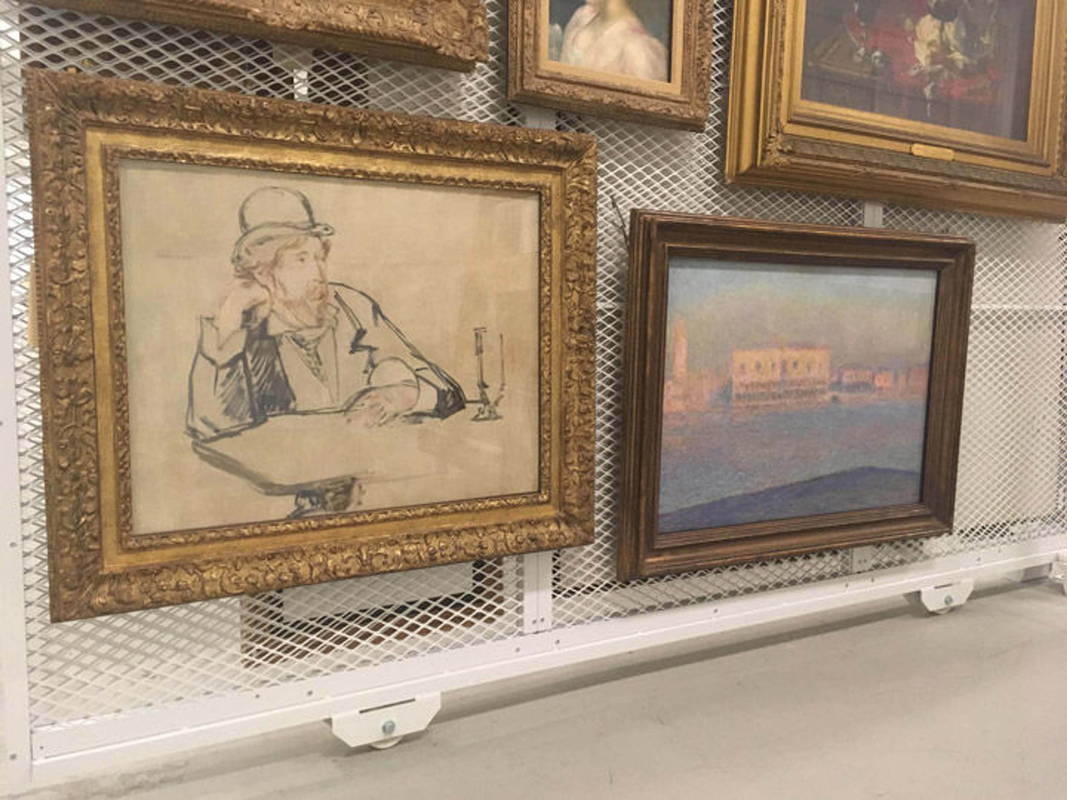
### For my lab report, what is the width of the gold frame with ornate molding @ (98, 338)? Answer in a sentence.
The gold frame with ornate molding @ (98, 338) is approximately 3.6 ft in width.

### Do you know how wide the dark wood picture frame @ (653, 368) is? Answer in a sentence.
The dark wood picture frame @ (653, 368) is roughly 3.8 ft across.

